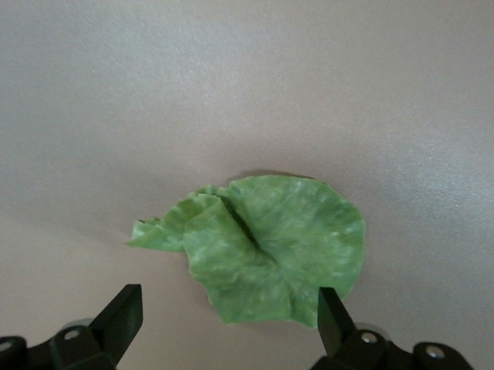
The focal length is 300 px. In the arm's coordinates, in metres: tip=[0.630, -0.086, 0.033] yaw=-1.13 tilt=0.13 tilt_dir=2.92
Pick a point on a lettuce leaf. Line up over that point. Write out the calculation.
Lettuce leaf: pixel (262, 247)
Going straight down, the gripper lands at: (236, 277)
Offset right in the picture ≈ 0.017 m
Offset up in the picture ≈ 0.020 m
Picture right, in the arm's axes = (cos(yaw), sin(yaw)) = (cos(-1.13), sin(-1.13)) = (0.427, -0.904)
Picture up, in the arm's axes = (-sin(yaw), cos(yaw)) = (0.904, 0.427)
Move = offset right × picture right + offset up × picture up = 0.017 × (0.427, -0.904) + 0.020 × (0.904, 0.427) = (0.025, -0.007) m
Target = tip + move = (0.630, -0.086) + (0.025, -0.007) = (0.655, -0.093) m
Distance to move = √(0.025² + (-0.007)²) = 0.026 m
Already lined up (within 0.02 m)? 0.026 ≥ 0.02, so no
